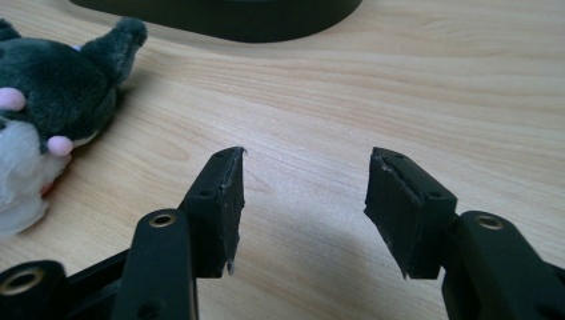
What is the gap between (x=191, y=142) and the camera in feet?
0.53

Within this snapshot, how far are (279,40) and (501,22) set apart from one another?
5.84 inches

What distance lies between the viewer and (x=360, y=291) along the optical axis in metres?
0.11

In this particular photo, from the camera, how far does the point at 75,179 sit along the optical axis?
0.15 meters

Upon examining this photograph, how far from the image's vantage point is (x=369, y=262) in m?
0.12

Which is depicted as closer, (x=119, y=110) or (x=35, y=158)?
(x=35, y=158)

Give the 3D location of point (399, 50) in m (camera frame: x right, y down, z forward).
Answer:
(0.075, -0.070, 0.185)

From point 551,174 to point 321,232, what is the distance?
11.0 centimetres

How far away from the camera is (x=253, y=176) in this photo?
146 millimetres

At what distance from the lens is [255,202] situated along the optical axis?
0.14 meters

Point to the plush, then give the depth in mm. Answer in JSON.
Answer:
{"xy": [45, 86], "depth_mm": 135}

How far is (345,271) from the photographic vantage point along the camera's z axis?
0.389 feet

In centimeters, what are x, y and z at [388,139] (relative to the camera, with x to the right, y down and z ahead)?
(5.5, -1.1, 15.0)

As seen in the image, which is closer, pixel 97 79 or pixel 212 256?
pixel 212 256

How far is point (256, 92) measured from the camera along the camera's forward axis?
17.6cm

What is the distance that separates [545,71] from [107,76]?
0.25m

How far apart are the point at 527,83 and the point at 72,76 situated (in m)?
0.24
